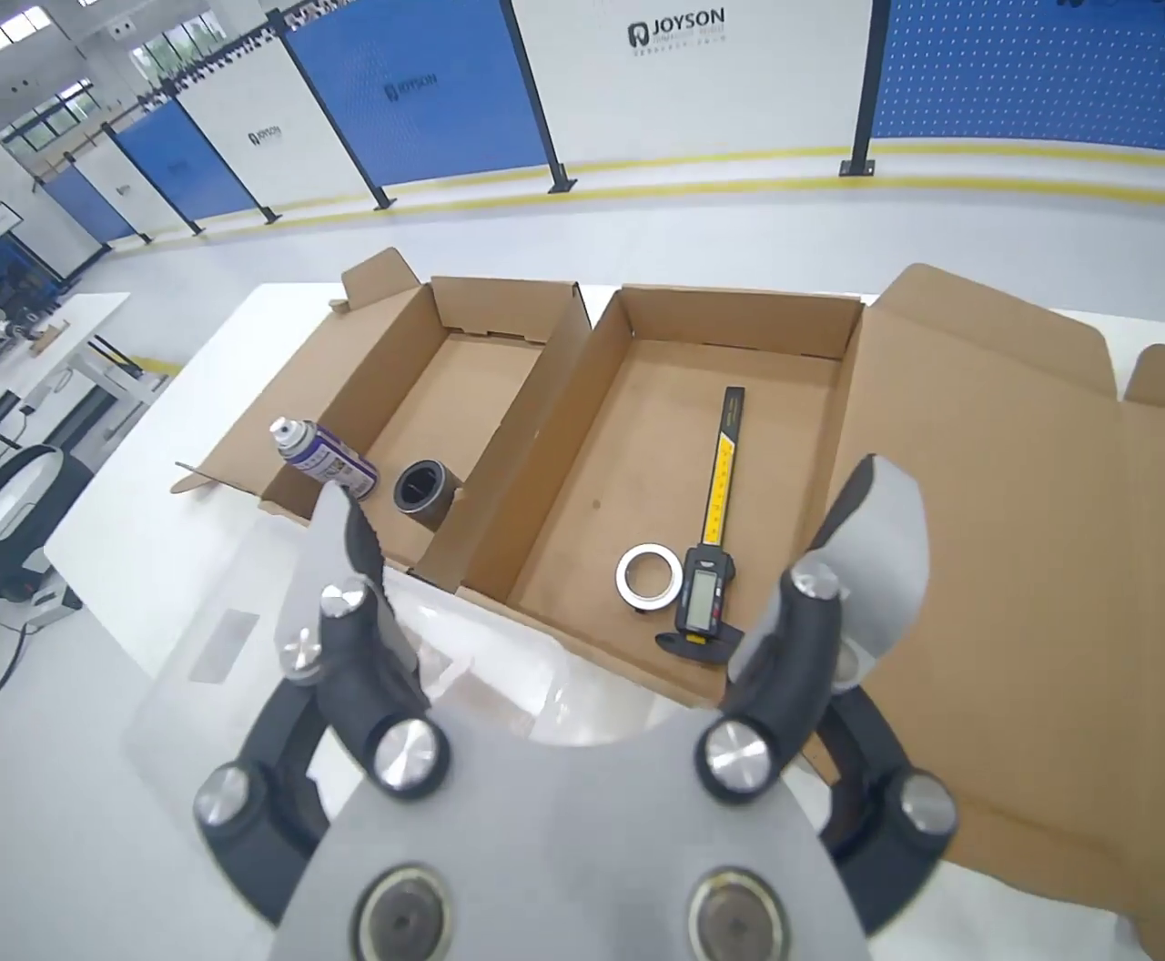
[request] how wide the upright spray can is?
[reply] 1.8 in or so.
[request] How long is it, the upright spray can?
[reply] Roughly 4.4 in.
[request] I'd like the distance from the camera to the black cylinder.
[reply] About 15.0 in.
[request] How much distance separates the camera from the upright spray can?
[reply] Somewhere near 15.7 in.
[request] Estimate depth: the yellow-and-black caliper.
[reply] That's 13.1 in.
